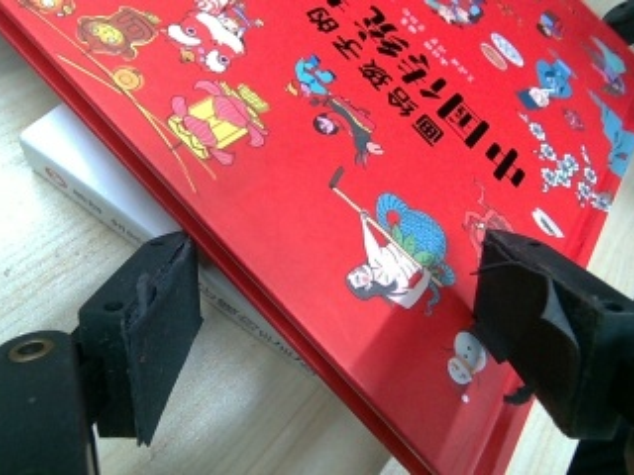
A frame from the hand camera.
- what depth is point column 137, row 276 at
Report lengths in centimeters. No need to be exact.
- approx. 7 centimeters
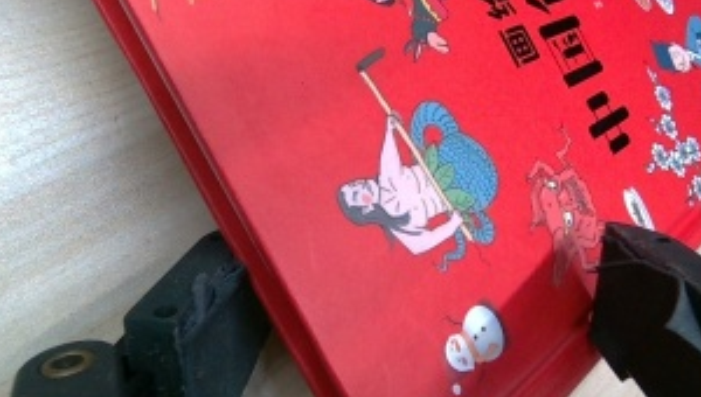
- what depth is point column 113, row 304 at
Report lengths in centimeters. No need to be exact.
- approx. 10 centimeters
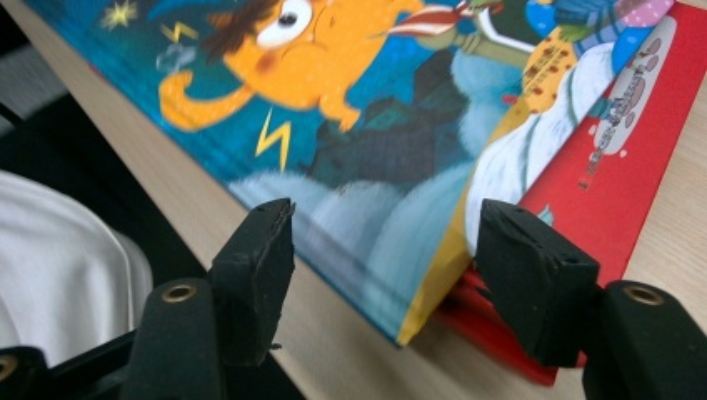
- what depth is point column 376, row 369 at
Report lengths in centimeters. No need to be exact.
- approx. 13 centimeters
